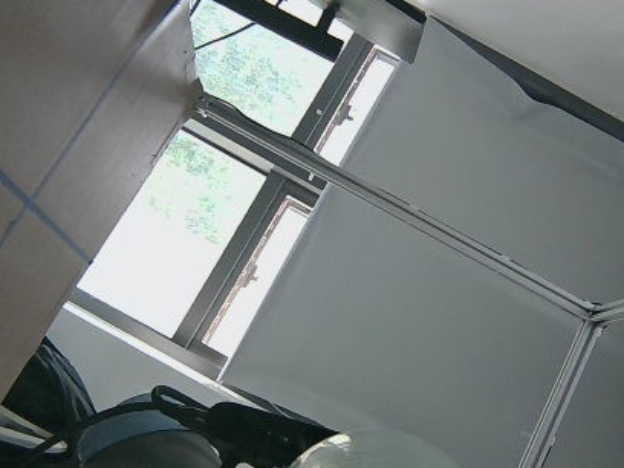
**Question:** Find the distance between the point at (525, 464) and the camera.
[a] 1.36 m [b] 2.40 m [c] 4.25 m
**Answer:** a

**Question:** Q: distance between the point at (201, 441) and the point at (377, 35)?
[a] 0.89 m [b] 1.76 m
**Answer:** a

**Question:** From this vantage point, how far off is the point at (377, 35)?
[a] 1.22 m [b] 0.66 m
**Answer:** a

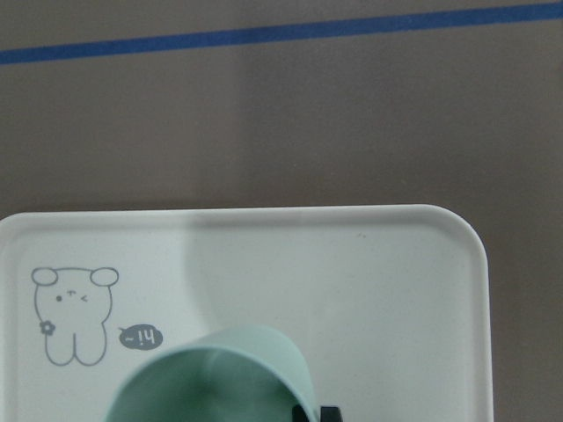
**Question:** Find the distance between the point at (248, 152) and the camera.
[a] 0.25 m [b] 0.45 m [c] 0.82 m [d] 0.14 m
**Answer:** a

**Question:** Q: distance between the point at (248, 152) and the point at (82, 286)?
[a] 0.28 m [b] 0.14 m
**Answer:** b

**Question:** From this vantage point, how far off is the point at (173, 241)?
[a] 0.49 m [b] 0.25 m
**Answer:** b

